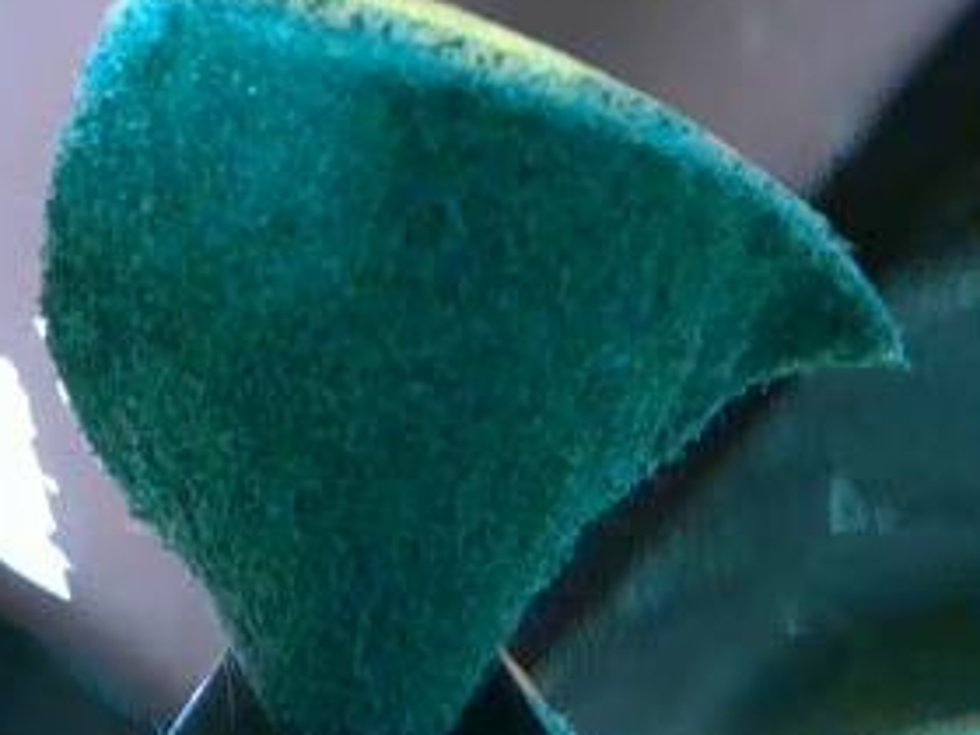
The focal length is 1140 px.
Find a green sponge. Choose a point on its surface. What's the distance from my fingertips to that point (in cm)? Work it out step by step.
Where the fingertips would meet: pixel (345, 673), depth: about 9.5 cm
Green sponge: pixel (432, 274), depth: about 6.6 cm
Ahead = object depth - fingertip depth = 6.6 - 9.5 = -2.9 cm
Right of the fingertips: about 0.5 cm
Down from the fingertips: about -3.4 cm
Straight-line distance = sqrt(ahead^2 + right^2 + down^2) = sqrt((-2.9)^2 + 0.5^2 + (-3.4)^2) = 4.5 cm
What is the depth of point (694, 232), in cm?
7.0
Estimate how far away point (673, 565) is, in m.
0.260
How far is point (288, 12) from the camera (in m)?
0.064
